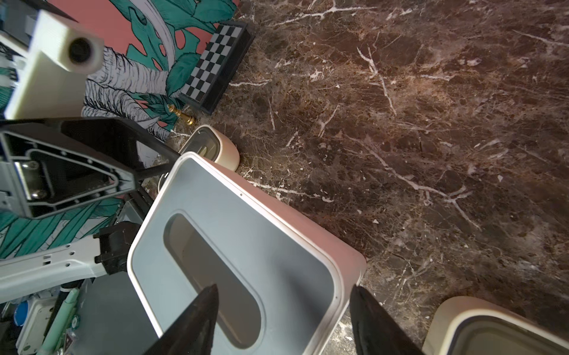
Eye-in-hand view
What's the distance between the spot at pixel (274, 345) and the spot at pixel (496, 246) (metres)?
0.310 m
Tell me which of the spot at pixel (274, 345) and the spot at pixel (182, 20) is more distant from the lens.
The spot at pixel (182, 20)
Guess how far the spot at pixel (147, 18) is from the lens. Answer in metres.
0.526 m
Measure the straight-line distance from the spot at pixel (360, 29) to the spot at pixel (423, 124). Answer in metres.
0.240 m
